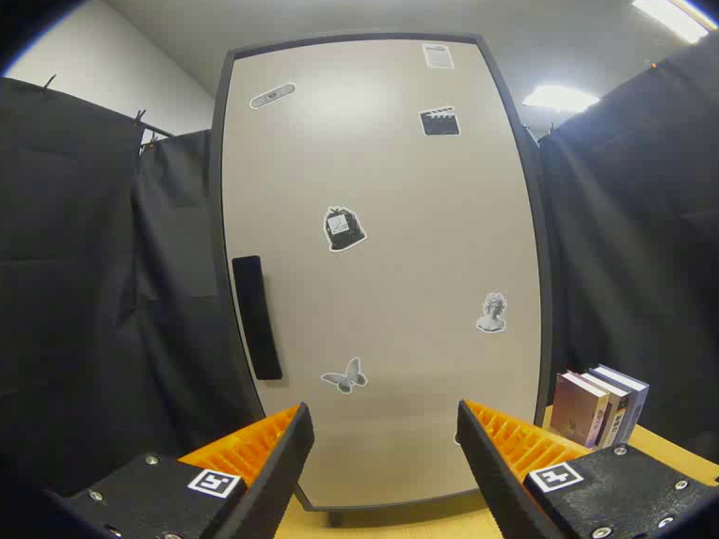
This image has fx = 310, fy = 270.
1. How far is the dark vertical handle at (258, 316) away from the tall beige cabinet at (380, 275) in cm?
About 12.9 centimeters apart.
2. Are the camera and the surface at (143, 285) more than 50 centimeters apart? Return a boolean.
True
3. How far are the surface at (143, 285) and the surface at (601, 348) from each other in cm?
Around 169.4 centimeters.
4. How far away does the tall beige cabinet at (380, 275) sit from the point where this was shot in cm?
Roughly 30.3 centimeters from the viewpoint.
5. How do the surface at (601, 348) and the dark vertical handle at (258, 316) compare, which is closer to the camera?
The dark vertical handle at (258, 316) is nearer the lens.
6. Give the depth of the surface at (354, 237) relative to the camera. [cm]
Around 30.3 centimeters.
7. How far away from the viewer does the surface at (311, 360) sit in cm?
Close to 30.5 centimeters.
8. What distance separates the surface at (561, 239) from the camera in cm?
I'd estimate 98.4 centimeters.
